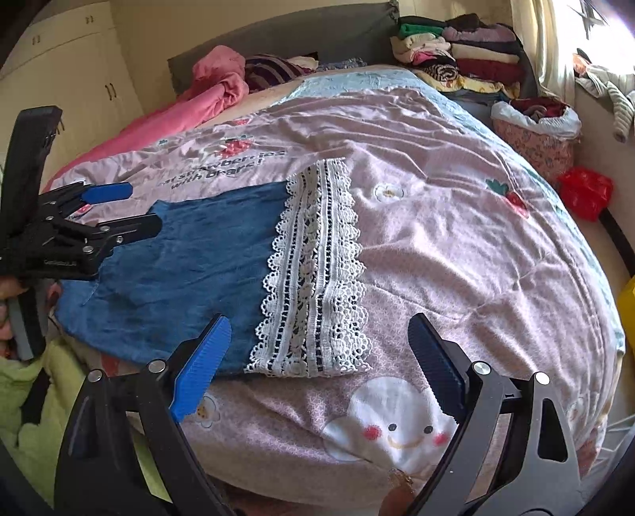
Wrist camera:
**Question:** Find the depth of the point at (131, 171). (Unit: cm)
**Answer:** 53.9

**Question:** which of the point at (291, 215) and the point at (360, 287) does the camera see from farther away
**Answer:** point at (291, 215)

**Question:** Can you tell how far the point at (158, 254) is from the camera, in cm?
**Answer:** 23.3

**Question:** Can you tell how far the point at (393, 170) is from the camera, in cm?
**Answer:** 26.3

**Question:** How far back from the lens is the point at (370, 340), in cm?
**Answer:** 14.8

**Question:** Tell me the distance from the viewpoint to the point at (262, 308). (Unit: cm)
**Answer:** 16.8

**Question:** Distance from the point at (131, 171) to the point at (360, 287), in cm?
**Answer:** 73.5

**Question:** Tell me how far it is between the point at (158, 254) and the point at (393, 170). (Unit: cm)
**Answer:** 28.4

